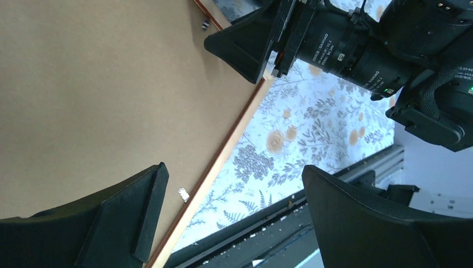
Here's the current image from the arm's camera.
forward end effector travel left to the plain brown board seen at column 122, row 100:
10.5 centimeters
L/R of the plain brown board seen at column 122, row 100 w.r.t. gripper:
Left
